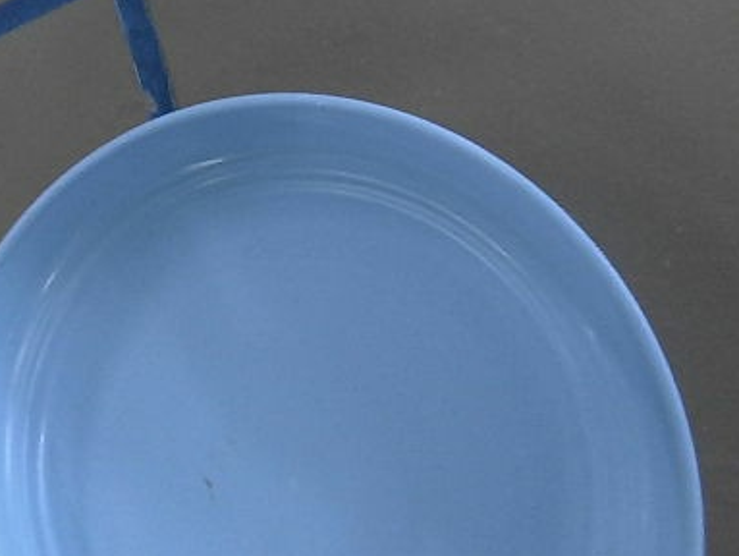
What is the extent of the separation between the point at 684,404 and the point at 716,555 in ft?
0.12

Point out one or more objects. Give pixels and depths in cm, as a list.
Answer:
- plate (290, 429): 24.1 cm

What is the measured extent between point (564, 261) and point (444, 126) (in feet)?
0.16

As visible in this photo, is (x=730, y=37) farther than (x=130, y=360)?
No

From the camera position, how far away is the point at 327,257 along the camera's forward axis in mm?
237

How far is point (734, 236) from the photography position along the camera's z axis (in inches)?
8.46

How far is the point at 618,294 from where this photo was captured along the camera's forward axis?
204 millimetres

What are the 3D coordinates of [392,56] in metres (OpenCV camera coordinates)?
(0.006, -0.059, 0.237)

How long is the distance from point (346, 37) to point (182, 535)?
0.476 ft

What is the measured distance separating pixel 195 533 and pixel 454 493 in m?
0.07

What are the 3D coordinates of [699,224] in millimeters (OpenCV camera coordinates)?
(79, -13, 217)

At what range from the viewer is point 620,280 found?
203 mm

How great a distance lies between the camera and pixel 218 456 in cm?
24.7

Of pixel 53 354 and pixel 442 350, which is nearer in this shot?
pixel 442 350

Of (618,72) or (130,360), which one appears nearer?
(618,72)

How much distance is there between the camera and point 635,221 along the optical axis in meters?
0.22

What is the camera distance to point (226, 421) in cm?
24.6

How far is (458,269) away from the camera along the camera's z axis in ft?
0.75
